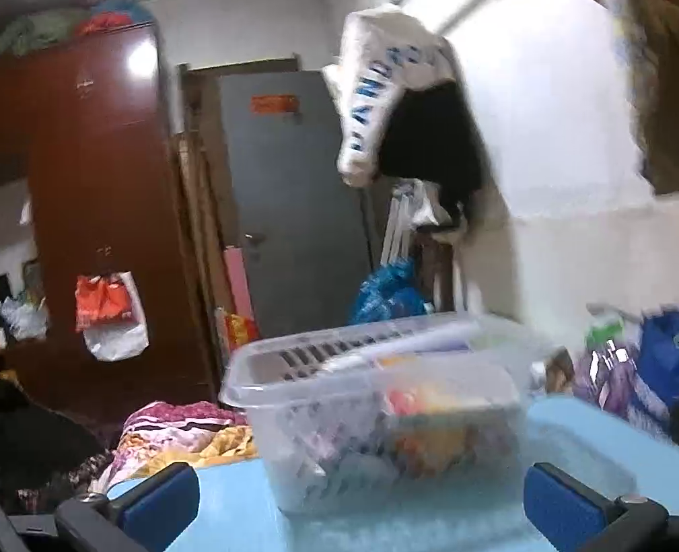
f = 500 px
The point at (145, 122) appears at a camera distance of 2426 millimetres.
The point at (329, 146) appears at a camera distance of 2985 millimetres.
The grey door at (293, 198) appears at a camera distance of 2944 millimetres.
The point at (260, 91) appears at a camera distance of 2867 millimetres.
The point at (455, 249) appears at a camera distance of 1882 millimetres.
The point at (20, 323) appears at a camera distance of 2380 millimetres.
